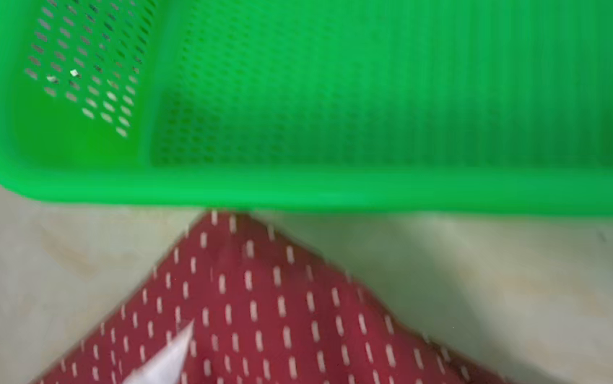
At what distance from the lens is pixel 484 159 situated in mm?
255

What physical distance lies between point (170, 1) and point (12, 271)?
201 millimetres

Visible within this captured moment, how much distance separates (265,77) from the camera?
318 mm

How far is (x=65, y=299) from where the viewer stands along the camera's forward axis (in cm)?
32.5

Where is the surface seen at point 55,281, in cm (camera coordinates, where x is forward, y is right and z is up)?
(33.1, -16.0, -5.5)

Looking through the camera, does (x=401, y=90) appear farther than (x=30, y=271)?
No

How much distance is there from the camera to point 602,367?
212mm

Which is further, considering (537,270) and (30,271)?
(30,271)

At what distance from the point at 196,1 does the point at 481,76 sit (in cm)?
20.5

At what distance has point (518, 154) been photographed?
0.819 ft

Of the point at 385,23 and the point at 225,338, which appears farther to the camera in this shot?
the point at 385,23

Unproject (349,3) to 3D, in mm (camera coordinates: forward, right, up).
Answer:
(314, 30, 112)

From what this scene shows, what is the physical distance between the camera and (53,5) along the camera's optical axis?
27.9 centimetres

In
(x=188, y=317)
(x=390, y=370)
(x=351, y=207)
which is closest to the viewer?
(x=351, y=207)

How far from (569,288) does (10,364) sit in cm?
33.5

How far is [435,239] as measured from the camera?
255mm

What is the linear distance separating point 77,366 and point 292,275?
0.142 metres

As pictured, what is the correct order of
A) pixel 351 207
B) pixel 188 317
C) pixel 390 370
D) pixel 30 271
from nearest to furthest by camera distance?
1. pixel 351 207
2. pixel 390 370
3. pixel 188 317
4. pixel 30 271

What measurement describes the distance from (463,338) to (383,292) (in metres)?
0.047

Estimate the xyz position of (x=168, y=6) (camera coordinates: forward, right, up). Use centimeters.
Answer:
(35.5, -9.4, 12.0)

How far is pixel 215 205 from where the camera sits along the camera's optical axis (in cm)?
20.6

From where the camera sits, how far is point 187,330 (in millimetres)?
264

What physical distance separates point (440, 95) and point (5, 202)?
306 mm
